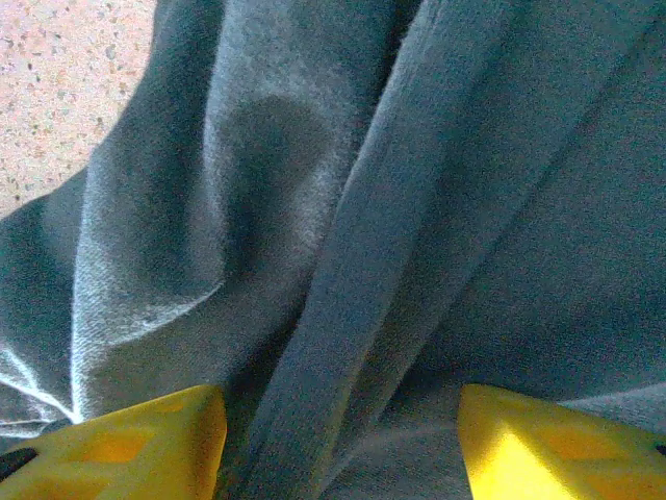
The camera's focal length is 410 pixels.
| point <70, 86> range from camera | 13.0 centimeters |
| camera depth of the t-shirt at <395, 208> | 7.3 centimeters |
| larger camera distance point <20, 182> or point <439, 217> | Point <20, 182> |
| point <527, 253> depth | 9.1 centimeters |
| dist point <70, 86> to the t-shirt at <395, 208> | 12.1 centimeters |
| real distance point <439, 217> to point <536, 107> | 2.8 centimeters |
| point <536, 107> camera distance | 8.0 centimeters |
